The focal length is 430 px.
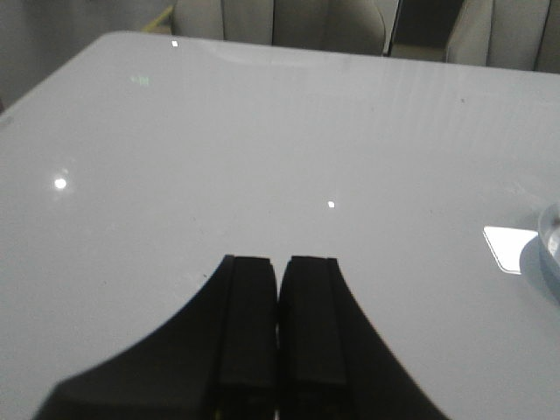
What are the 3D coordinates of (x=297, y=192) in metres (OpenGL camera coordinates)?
(0.018, -0.002, -0.440)

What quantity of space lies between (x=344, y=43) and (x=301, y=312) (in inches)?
39.87

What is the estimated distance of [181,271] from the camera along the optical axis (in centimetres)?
33.9

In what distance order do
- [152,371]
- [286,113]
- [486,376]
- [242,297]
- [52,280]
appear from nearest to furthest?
[152,371], [242,297], [486,376], [52,280], [286,113]

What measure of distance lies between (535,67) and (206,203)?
3.068 ft

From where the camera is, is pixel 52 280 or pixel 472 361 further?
pixel 52 280

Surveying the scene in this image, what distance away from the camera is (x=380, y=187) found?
1.510 ft

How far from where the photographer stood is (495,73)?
0.802 metres

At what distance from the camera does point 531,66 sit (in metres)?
0.998

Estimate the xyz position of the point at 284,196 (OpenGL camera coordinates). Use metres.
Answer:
(0.004, -0.006, -0.434)

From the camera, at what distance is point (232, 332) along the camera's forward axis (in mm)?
85

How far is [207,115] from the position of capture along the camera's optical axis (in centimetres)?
57.2

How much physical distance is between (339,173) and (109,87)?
36.2 centimetres

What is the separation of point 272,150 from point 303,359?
438 mm

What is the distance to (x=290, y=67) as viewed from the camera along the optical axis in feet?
2.459

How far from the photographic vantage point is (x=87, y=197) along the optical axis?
1.335ft

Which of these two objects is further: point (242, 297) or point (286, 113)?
point (286, 113)

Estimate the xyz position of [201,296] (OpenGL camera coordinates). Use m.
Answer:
(-0.018, -0.024, -0.096)

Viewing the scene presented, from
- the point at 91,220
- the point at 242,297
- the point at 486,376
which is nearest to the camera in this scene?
the point at 242,297

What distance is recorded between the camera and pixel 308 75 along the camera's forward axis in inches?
28.56

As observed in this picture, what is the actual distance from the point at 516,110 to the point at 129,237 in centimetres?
60.1

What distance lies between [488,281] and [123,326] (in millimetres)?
287

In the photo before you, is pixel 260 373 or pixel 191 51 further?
pixel 191 51
